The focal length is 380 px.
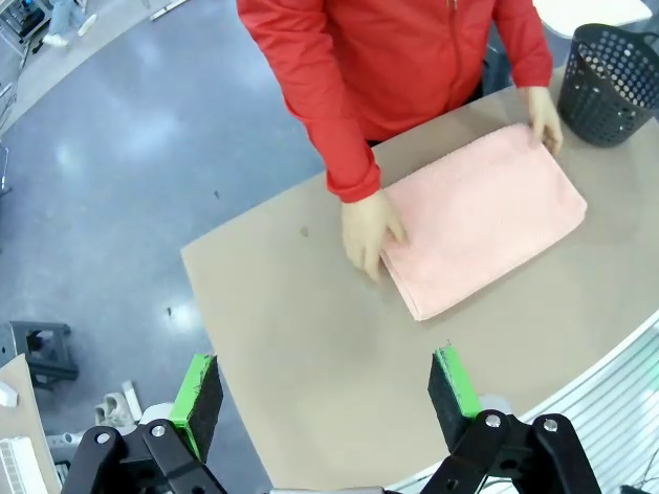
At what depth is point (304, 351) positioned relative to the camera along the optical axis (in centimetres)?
67.1

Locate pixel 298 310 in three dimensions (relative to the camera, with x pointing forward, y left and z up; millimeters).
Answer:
(695, 58, -117)

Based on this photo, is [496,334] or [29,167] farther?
[29,167]

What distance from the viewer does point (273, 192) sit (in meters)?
1.780

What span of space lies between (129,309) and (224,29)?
6.310 feet

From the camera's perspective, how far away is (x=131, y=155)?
204.6cm

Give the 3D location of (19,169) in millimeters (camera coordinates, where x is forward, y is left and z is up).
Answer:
(2309, 2520, 652)

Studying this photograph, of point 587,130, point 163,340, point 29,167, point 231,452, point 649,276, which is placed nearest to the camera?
point 649,276

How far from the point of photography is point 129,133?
83.19 inches

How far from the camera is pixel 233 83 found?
6.766 ft

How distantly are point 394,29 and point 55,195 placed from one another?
252.4 cm

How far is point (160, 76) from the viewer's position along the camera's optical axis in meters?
2.226

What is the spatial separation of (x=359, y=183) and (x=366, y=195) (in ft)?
0.075

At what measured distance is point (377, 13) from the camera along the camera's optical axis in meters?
0.501

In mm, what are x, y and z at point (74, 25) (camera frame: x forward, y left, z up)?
(2811, 2624, 2315)

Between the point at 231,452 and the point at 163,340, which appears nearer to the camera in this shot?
the point at 231,452

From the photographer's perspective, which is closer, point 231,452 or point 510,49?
point 510,49

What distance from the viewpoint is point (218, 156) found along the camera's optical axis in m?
1.908

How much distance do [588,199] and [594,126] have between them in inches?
6.28

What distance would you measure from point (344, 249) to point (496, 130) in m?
0.422

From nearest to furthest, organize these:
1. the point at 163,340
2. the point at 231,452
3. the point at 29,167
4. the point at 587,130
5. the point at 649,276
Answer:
the point at 649,276 → the point at 587,130 → the point at 231,452 → the point at 163,340 → the point at 29,167

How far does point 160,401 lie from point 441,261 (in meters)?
1.545

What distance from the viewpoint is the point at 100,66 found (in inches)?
96.94
